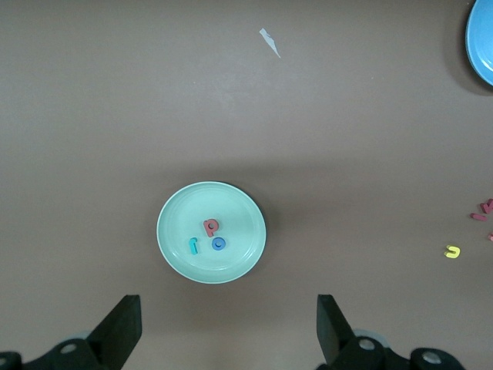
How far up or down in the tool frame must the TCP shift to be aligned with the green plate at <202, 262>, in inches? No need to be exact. 5 inches down
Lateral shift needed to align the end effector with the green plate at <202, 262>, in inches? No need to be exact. 3 inches left
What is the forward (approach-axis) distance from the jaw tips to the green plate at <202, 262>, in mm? around 398 millimetres
